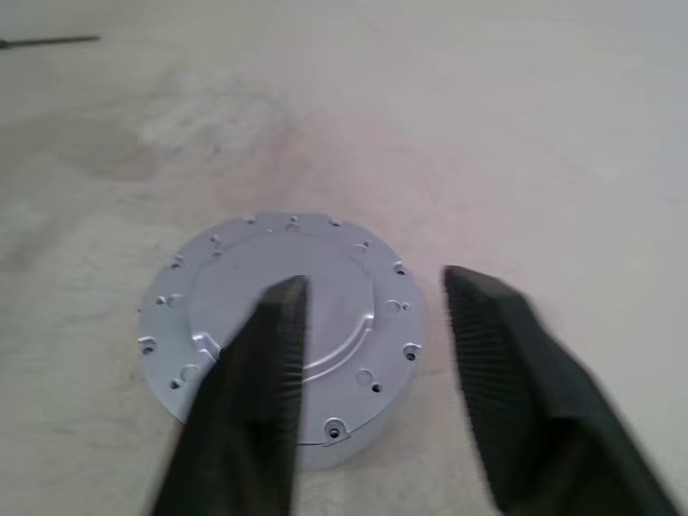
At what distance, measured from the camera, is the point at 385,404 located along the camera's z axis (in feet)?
0.406

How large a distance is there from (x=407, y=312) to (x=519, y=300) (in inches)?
2.79

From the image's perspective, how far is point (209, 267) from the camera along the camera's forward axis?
143mm

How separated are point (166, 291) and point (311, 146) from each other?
6.18 inches

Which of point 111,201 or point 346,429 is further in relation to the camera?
point 111,201

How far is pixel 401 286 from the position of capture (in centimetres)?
14.9

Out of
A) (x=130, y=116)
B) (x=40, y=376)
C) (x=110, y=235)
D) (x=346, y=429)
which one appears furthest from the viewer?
(x=130, y=116)

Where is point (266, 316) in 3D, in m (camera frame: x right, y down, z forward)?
(-0.013, 0.010, 0.075)

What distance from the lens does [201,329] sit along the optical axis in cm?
12.8

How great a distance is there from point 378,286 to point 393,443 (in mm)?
53

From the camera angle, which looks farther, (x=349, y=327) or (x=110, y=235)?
(x=110, y=235)

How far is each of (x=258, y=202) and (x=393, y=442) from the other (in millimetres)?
142

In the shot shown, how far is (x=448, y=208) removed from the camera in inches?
8.95

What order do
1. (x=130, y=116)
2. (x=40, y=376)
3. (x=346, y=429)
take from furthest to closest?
(x=130, y=116)
(x=40, y=376)
(x=346, y=429)

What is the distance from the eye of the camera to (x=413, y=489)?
5.26 inches

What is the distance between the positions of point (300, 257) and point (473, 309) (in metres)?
0.074

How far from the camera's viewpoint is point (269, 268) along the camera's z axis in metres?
0.140

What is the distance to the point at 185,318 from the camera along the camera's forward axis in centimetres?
13.5

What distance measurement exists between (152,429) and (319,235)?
9.0 cm

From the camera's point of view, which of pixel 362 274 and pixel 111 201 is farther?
pixel 111 201

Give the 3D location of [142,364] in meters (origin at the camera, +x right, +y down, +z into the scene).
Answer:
(-0.062, 0.034, 0.133)

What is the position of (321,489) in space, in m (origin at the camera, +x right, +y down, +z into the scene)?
(-0.005, 0.074, 0.134)

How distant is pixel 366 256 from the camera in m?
0.150
